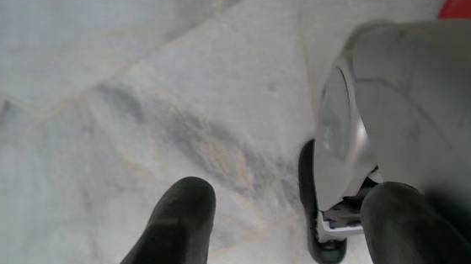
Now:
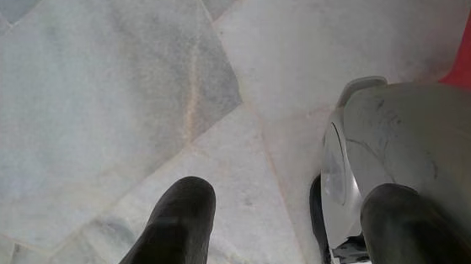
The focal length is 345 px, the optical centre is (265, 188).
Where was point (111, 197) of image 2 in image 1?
[123, 61]
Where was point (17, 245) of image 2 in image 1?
[6, 102]
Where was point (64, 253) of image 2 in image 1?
[60, 118]
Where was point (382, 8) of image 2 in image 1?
out of view
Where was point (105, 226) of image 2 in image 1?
[111, 93]
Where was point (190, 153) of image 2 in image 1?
[218, 24]
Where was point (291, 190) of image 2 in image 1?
[320, 81]
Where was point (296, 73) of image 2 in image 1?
out of view
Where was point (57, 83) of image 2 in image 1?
out of view
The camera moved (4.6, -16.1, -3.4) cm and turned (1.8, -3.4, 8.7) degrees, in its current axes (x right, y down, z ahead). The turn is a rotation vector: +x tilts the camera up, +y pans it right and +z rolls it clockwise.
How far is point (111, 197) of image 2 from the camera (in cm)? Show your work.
In image 1: (123, 61)
Lens distortion: small
Corrected for the turn = (123, 61) rotated by (-1.8, 3.4, -8.7) degrees = (132, 96)
Shift in y = 96 - 197 = -101 px
Pixels from centre = 96 - 188 = -92 px
Depth = (focal length · move down - pixels from centre · move ahead) / shift = (345 · (-16.1) - (-92) · (-3.4)) / (-101) = (-5554.5 - 312.8) / (-101) = -5867.3 / (-101) = 58.1 cm
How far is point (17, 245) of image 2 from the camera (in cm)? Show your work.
In image 1: (6, 102)
Lens distortion: small
Corrected for the turn = (6, 102) rotated by (-1.8, 3.4, -8.7) degrees = (29, 153)
Shift in y = 153 - 245 = -92 px
Pixels from centre = 153 - 188 = -35 px
Depth = (focal length · move down - pixels from centre · move ahead) / shift = (345 · (-16.1) - (-35) · (-3.4)) / (-92) = (-5554.5 - 119) / (-92) = -5673.5 / (-92) = 61.7 cm
